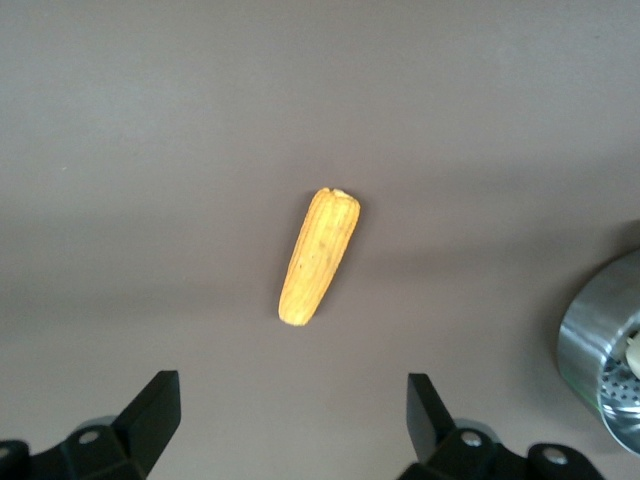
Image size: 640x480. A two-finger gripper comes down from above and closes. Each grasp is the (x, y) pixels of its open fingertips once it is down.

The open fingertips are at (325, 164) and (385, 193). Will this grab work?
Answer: No

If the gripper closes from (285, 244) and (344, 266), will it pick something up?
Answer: Yes

